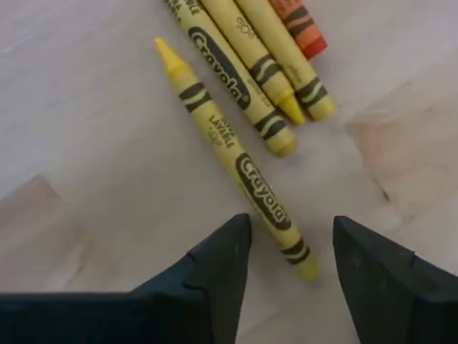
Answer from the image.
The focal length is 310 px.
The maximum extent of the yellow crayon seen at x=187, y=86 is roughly nine centimetres.
